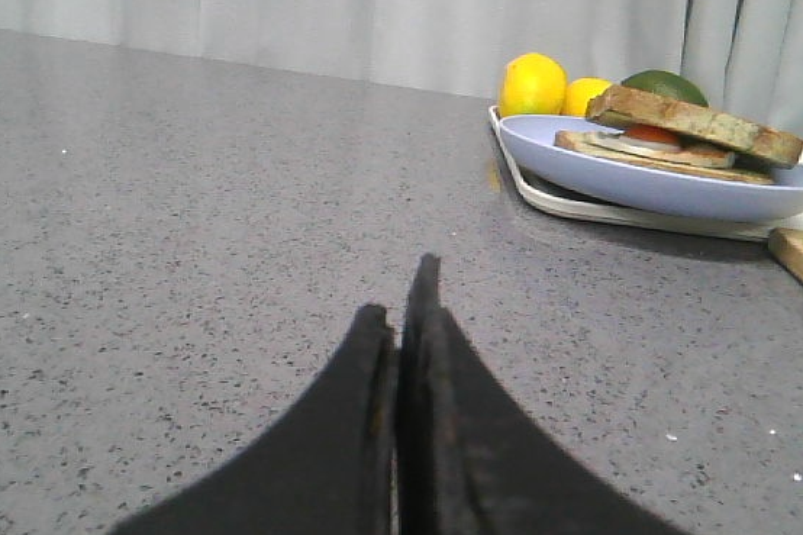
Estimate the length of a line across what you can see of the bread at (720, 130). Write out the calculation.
True size: about 13.8 cm
Edges: (592, 100), (800, 150)
Apparent size = sqrt((800 - 592)^2 + (150 - 100)^2) = 214 px
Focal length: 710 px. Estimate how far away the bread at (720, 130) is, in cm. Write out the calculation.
Depth = focal length * true size / apparent size = 710 * 13.8 / 214 = 45.8 cm
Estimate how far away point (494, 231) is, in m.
0.43
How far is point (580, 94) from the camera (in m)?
0.65
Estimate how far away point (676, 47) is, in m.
0.77
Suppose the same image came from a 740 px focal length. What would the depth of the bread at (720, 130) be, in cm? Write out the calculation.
Depth = focal length * true size / apparent size = 740 * 13.8 / 214 = 47.7 cm
